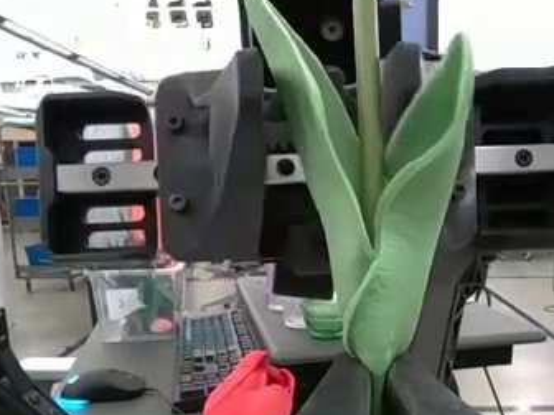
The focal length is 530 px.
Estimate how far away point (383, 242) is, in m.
0.11
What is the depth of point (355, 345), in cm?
10.2
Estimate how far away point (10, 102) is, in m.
4.43
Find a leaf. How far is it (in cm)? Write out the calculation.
Position in the image: (314, 109)
Endpoints: (297, 146), (352, 129)
Apparent span = sqrt((352 - 297)^2 + (146 - 129)^2) = 58 px
Actual span ≈ 1.3 cm
Distance = focal length * actual span / apparent span = 530 * 1.3 / 58 = 11.9 cm
